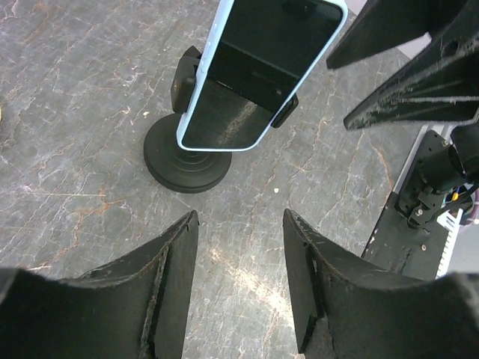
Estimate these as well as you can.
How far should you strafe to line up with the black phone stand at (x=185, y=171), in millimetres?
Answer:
Left 70 mm
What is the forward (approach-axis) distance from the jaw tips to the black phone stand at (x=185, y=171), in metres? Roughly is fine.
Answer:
0.16 m
